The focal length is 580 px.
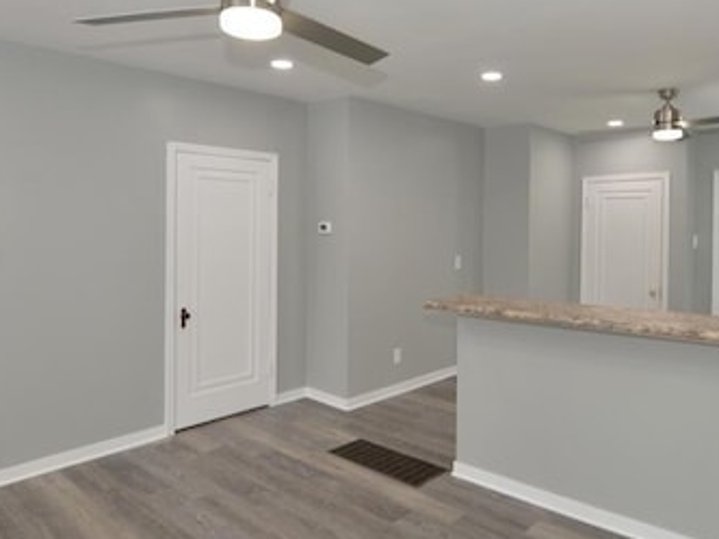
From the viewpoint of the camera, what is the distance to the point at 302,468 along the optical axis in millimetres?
3784

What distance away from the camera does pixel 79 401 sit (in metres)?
3.99

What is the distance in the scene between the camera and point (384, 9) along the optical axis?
111 inches

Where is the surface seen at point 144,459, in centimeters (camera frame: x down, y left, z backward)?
(123, 139, -400)

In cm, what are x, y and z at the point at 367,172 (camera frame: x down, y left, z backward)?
(-86, -8, -494)

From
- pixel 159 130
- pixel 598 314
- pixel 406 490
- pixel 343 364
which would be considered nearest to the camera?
pixel 598 314

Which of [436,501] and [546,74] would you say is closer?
[436,501]

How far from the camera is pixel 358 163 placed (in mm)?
4862

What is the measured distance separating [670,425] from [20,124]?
3999mm

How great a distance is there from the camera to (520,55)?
11.5ft

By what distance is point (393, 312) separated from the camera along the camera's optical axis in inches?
208

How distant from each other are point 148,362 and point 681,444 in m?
3.40

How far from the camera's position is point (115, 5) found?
9.37 ft

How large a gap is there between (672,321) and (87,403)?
360 centimetres

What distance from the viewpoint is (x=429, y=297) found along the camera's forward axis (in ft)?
18.6

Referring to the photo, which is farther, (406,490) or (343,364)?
(343,364)

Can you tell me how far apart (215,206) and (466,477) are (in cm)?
266

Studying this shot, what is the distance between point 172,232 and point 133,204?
1.10 feet

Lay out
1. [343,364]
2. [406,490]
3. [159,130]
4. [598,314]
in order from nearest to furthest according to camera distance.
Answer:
[598,314], [406,490], [159,130], [343,364]

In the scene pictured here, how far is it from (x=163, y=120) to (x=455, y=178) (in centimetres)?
292

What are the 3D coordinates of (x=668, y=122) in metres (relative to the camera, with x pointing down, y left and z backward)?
(-1.14, -2.38, -4.19)

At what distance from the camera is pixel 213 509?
3.30m

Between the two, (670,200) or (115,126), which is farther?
(670,200)
